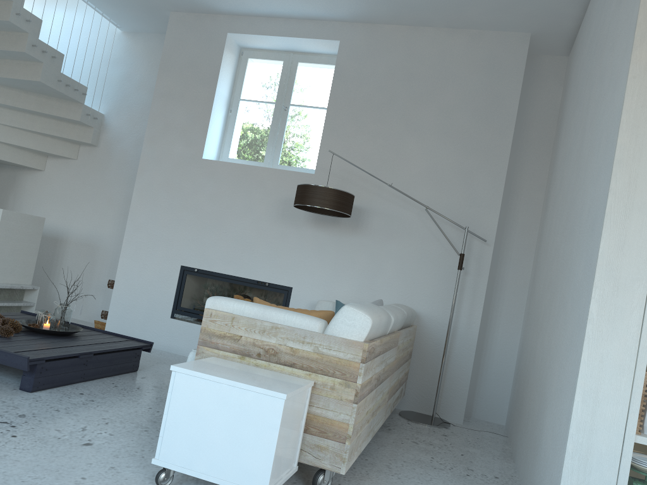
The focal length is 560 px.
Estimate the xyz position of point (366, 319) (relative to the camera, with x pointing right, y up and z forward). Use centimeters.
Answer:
(19, -31, 249)

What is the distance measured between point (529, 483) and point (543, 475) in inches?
16.3

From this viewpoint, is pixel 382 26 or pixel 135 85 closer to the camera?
pixel 382 26

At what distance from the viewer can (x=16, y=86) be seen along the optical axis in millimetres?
5676

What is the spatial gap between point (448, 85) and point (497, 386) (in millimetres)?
2593

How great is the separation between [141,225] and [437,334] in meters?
2.94

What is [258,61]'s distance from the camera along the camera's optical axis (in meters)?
5.57

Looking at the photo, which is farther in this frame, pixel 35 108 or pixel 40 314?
pixel 35 108

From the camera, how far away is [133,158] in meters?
6.08

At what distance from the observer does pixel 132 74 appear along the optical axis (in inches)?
244

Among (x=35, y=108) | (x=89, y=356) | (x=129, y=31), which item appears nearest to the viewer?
(x=89, y=356)

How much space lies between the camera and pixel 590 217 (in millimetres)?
2467

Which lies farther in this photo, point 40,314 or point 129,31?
point 129,31

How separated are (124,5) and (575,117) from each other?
4.40m

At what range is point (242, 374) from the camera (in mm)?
2319

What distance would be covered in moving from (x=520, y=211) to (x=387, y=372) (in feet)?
7.71

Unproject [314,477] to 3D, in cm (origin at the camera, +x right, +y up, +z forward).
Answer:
(-4, -100, 247)

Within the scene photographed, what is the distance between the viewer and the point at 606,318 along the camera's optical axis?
213 centimetres

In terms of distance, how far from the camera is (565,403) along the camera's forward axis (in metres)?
2.30

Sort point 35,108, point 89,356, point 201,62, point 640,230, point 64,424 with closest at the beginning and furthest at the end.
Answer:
point 640,230, point 64,424, point 89,356, point 201,62, point 35,108

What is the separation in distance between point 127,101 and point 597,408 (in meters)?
5.62

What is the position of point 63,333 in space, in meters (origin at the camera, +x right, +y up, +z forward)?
(-1.81, -0.59, 3.90)

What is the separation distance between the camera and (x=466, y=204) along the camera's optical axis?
15.1 ft
